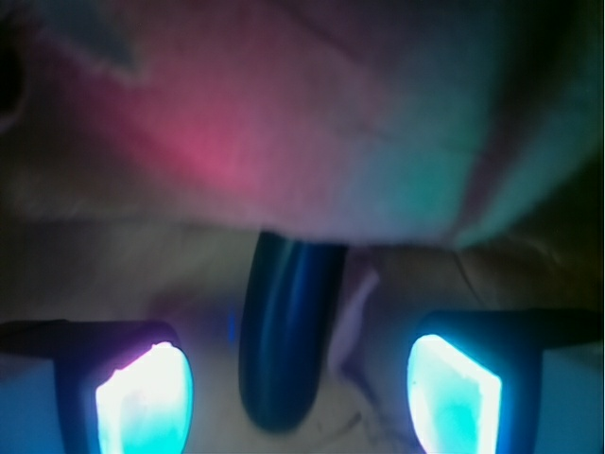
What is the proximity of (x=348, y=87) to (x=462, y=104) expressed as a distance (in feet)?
0.121

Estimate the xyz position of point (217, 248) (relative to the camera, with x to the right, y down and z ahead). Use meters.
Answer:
(-0.022, 0.005, 0.098)

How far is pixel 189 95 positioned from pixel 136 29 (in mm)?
28

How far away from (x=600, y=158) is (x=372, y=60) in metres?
0.085

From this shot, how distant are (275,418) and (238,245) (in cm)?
5.1

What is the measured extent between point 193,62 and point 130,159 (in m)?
0.036

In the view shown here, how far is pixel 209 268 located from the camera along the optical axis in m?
0.098

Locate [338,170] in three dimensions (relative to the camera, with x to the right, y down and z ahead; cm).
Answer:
(1.6, -1.9, 9.7)

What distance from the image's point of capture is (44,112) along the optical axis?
94 mm

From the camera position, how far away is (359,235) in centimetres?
9.8

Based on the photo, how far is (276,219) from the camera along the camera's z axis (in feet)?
0.320

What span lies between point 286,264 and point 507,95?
9.0cm

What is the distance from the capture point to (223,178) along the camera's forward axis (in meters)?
0.097

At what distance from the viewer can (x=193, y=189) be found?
9.7 cm

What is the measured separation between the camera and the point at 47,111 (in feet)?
0.310

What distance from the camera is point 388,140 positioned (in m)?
0.097

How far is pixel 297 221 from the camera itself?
0.319 ft

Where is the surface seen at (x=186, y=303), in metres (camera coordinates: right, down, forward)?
(-0.032, 0.022, 0.097)
